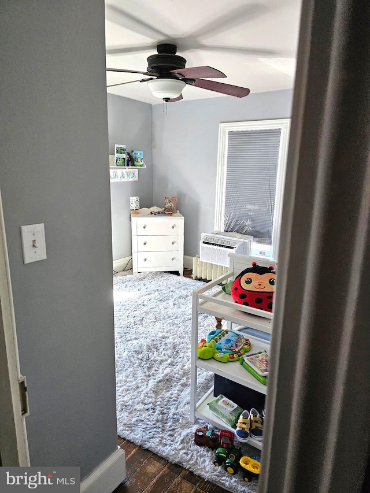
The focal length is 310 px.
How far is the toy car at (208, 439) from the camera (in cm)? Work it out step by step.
Opposite edges: (193, 437), (219, 437)
Physical size across the view ≈ 13.5 cm
Size in pixels = 219 − 193 = 26 px
Distance from the camera = focal length × physical size ÷ size in pixels = 310 × 13.5 ÷ 26 = 161.0 cm
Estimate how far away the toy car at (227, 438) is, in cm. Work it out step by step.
Opposite edges: (227, 430), (227, 449)
Physical size across the view ≈ 10.0 cm
Size in pixels = 449 − 430 = 19 px
Distance from the camera = focal length × physical size ÷ size in pixels = 310 × 10.0 ÷ 19 = 163.2 cm
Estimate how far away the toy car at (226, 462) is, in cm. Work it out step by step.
Opposite edges: (214, 455), (242, 455)
Physical size across the view ≈ 14.0 cm
Size in pixels = 242 − 214 = 28 px
Distance from the camera = focal length × physical size ÷ size in pixels = 310 × 14.0 ÷ 28 = 155.0 cm
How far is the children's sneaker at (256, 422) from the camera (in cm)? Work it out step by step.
Opposite edges: (256, 409), (256, 440)
Physical size across the view ≈ 15.8 cm
Size in pixels = 440 − 409 = 31 px
Distance from the camera = focal length × physical size ÷ size in pixels = 310 × 15.8 ÷ 31 = 158.0 cm
